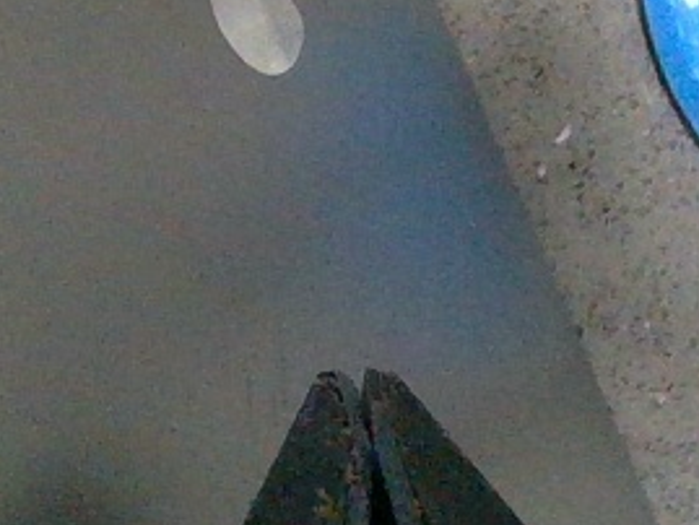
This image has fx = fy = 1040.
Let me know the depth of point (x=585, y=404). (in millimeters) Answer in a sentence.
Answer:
The camera sees point (x=585, y=404) at a depth of 254 mm.
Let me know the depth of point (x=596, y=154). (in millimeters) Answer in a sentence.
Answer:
The camera sees point (x=596, y=154) at a depth of 278 mm.
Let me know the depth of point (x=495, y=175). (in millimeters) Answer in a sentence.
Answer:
The camera sees point (x=495, y=175) at a depth of 251 mm.
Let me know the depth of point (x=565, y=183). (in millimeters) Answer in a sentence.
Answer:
The camera sees point (x=565, y=183) at a depth of 273 mm.
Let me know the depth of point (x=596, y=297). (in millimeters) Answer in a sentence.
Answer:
The camera sees point (x=596, y=297) at a depth of 271 mm.
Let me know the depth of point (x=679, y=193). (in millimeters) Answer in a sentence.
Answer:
The camera sees point (x=679, y=193) at a depth of 288 mm.
